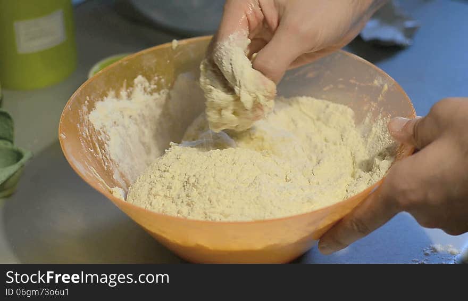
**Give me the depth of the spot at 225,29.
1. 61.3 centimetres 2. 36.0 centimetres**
1. 61.3 centimetres

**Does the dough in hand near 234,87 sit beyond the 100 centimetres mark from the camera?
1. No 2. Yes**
1. No

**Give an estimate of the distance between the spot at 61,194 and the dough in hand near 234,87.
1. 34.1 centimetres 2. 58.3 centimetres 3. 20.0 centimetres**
3. 20.0 centimetres

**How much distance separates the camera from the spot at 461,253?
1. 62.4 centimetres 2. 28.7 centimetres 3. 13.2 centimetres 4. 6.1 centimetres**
1. 62.4 centimetres

